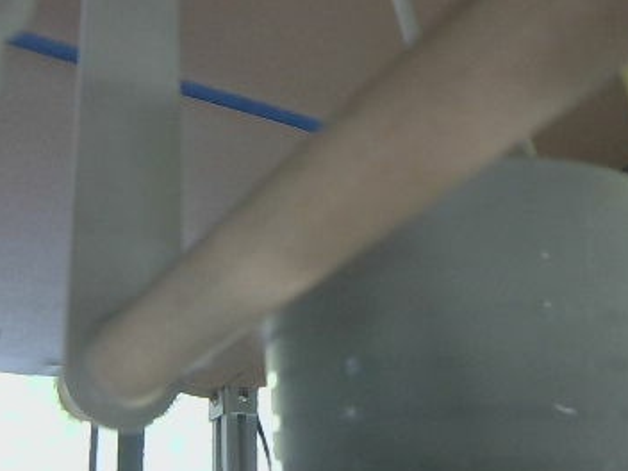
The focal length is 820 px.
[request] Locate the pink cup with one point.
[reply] I don't see the pink cup anywhere in the frame.
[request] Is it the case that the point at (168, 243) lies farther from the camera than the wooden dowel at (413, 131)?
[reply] yep
